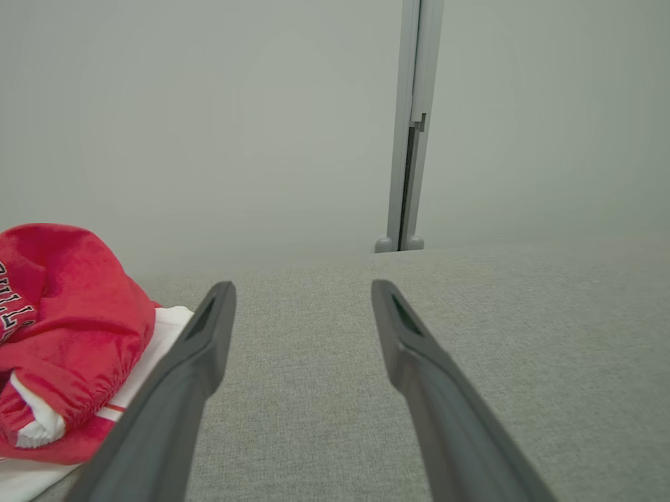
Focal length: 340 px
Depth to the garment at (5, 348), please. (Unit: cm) 18.7 centimetres
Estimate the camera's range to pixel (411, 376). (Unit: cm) 7.6 centimetres
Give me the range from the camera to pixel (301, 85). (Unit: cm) 64.3 centimetres
